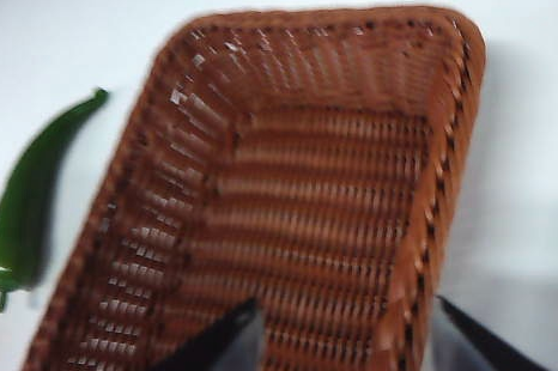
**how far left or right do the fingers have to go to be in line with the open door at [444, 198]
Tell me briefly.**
I'd need a view that shows the open door, and this one doesn't.

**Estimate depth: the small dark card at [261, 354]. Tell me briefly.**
This photo doesn't show any small dark card.

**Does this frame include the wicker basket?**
yep

